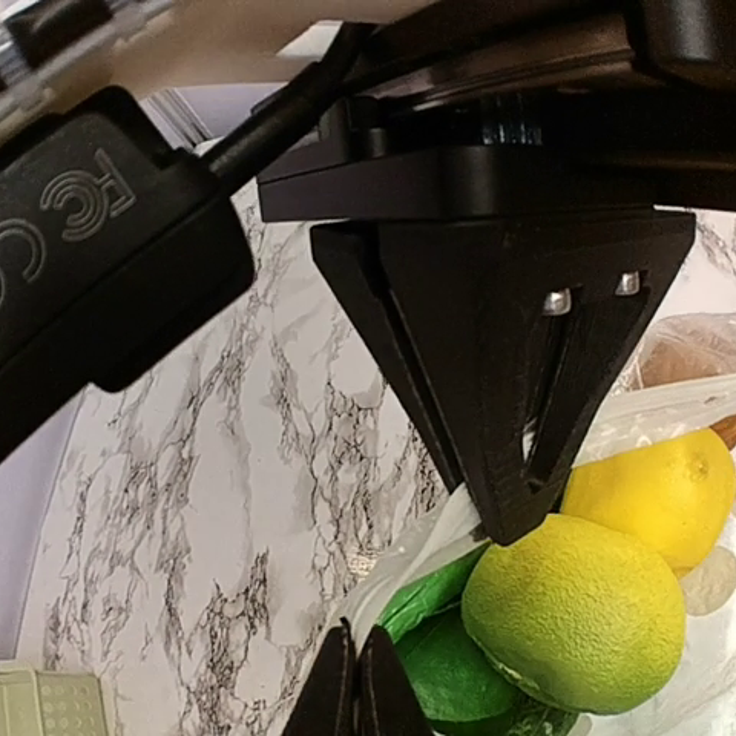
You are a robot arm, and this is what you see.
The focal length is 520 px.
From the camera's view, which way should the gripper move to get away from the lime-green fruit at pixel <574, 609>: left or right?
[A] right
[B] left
B
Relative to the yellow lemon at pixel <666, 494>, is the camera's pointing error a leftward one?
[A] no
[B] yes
B
